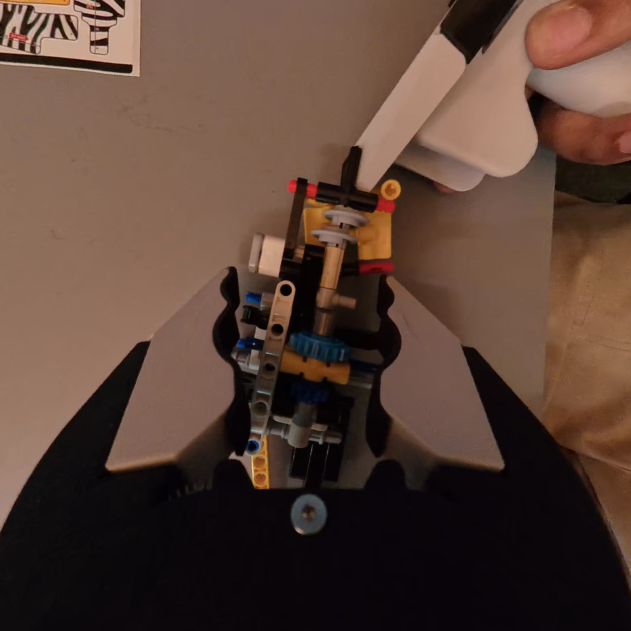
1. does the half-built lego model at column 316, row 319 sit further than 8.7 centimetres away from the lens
yes
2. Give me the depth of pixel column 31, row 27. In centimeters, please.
The depth is 14 centimetres.
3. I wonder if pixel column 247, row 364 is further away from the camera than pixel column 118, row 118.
no
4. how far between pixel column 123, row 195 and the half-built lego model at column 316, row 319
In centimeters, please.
Looks like 12 centimetres.
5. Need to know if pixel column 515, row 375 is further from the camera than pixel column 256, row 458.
yes
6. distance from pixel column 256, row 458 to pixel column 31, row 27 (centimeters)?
Roughly 24 centimetres.
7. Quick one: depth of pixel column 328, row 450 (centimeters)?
Pixel column 328, row 450 sits about 14 centimetres away.
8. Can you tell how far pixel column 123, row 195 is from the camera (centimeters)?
I'd estimate 15 centimetres.
